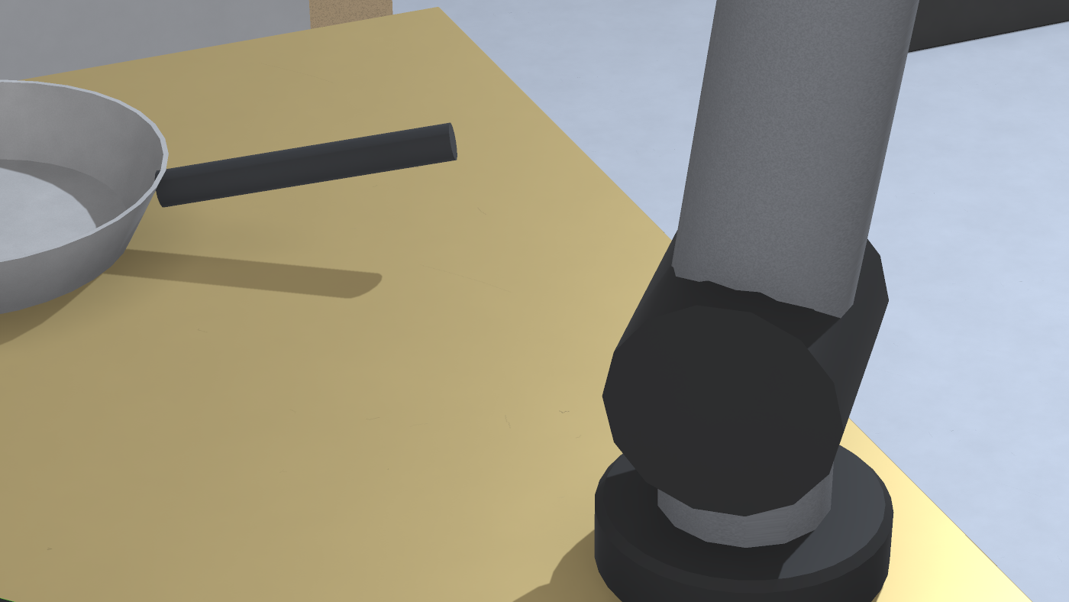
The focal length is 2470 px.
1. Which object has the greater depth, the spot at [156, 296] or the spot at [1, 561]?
the spot at [156, 296]
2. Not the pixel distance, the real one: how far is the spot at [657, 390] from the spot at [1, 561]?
about 13.1in
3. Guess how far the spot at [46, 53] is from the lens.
about 78.5in
